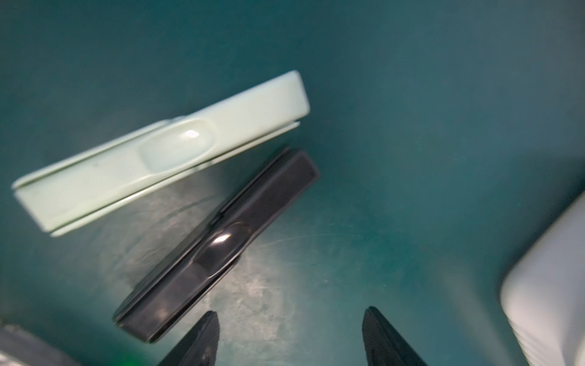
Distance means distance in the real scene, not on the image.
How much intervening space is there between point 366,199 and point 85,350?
223 mm

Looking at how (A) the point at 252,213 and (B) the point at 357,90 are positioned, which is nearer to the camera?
(A) the point at 252,213

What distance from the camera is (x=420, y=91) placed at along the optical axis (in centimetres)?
15.5

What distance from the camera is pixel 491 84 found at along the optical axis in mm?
169

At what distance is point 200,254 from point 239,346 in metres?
0.102

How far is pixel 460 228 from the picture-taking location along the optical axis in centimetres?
19.6

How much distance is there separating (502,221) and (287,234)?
8.90 inches

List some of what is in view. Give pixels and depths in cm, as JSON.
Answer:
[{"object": "black pliers", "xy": [221, 244], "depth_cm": 11.1}, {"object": "pale green pliers", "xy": [158, 152], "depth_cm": 9.5}]

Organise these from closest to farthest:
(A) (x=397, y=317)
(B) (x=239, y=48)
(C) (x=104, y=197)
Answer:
(C) (x=104, y=197), (B) (x=239, y=48), (A) (x=397, y=317)

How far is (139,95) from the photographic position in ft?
0.377

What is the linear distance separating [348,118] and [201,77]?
9.9cm

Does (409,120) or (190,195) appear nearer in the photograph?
(190,195)

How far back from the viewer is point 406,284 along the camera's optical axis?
19.5cm

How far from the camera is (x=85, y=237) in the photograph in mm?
124

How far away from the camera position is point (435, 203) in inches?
7.19

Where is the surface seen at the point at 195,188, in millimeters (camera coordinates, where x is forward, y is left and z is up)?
(132, 61, 1)

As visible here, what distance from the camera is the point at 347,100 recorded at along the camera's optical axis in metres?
0.144

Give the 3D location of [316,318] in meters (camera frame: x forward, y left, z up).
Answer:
(0.178, -0.023, -0.105)
